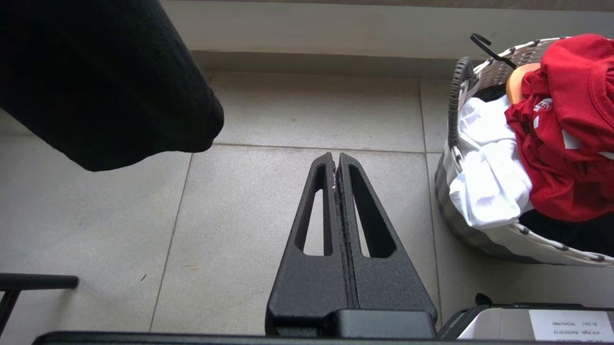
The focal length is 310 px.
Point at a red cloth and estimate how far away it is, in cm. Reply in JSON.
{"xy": [561, 120], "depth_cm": 35.3}
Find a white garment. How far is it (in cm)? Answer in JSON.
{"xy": [491, 187], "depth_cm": 39.4}
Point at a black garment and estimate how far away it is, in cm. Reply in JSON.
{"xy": [587, 236], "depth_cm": 40.9}
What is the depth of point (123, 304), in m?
0.659
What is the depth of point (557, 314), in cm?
41.2
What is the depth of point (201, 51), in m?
0.836
